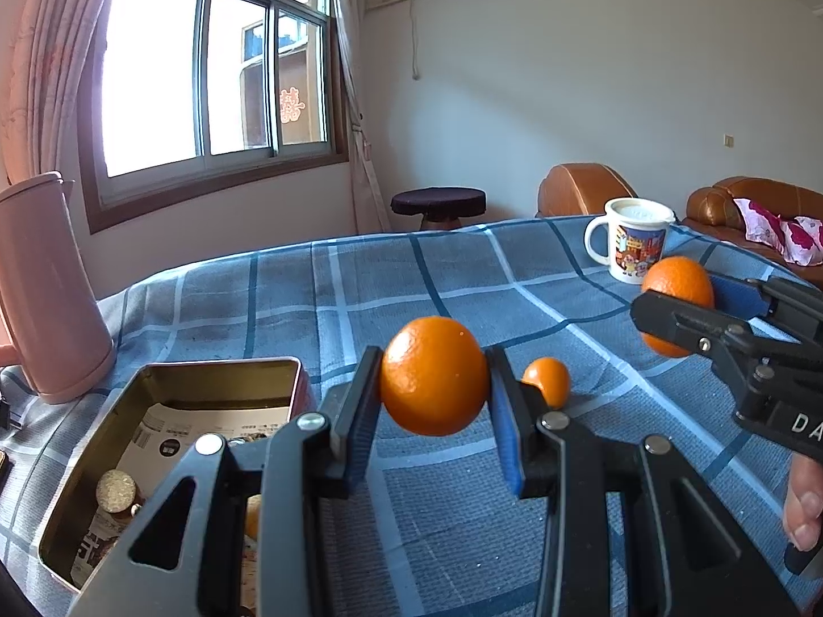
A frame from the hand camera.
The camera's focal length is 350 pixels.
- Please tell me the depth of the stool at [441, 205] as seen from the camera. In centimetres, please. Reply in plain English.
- In this image, the depth of the stool at [441, 205] is roughly 204.9 cm.
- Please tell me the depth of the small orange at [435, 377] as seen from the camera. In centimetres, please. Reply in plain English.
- In this image, the depth of the small orange at [435, 377] is roughly 9.6 cm.
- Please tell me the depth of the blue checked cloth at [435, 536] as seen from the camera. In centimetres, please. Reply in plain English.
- In this image, the depth of the blue checked cloth at [435, 536] is roughly 13.7 cm.
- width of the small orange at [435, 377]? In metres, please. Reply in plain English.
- The width of the small orange at [435, 377] is 0.034 m.
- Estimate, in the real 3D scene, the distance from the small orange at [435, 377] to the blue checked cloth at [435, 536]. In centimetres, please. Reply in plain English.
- The vector from the small orange at [435, 377] to the blue checked cloth at [435, 536] has a length of 11.1 cm.
